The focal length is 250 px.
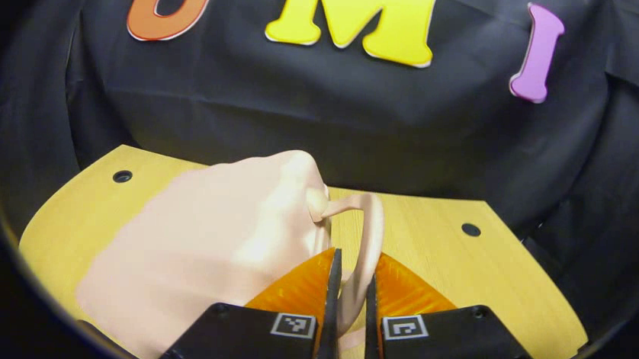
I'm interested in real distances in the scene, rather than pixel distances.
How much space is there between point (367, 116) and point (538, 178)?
22.99 inches

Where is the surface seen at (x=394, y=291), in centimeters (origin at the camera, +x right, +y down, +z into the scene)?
(3.2, 6.1, 9.9)

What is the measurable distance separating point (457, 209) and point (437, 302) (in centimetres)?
54.4

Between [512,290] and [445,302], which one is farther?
[512,290]

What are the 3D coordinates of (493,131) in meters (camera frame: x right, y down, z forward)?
(0.417, -0.122, 0.461)

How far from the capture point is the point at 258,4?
0.345 m

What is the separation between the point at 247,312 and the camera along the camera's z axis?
78 mm

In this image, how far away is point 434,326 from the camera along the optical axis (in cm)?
6.3

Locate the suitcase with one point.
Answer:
(211, 253)

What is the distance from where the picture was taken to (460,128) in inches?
18.12

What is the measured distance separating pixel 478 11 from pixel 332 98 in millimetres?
401

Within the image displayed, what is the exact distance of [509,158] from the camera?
500 millimetres

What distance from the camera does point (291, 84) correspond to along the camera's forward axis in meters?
0.427

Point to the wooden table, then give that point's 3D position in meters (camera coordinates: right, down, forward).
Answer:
(486, 283), at (0.287, 0.234, 0.327)

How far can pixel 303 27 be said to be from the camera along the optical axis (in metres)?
0.366

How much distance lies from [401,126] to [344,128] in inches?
4.71

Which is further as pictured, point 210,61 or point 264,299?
point 210,61

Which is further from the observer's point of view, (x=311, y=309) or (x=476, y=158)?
(x=476, y=158)

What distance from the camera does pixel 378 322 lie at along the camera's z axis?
78 mm
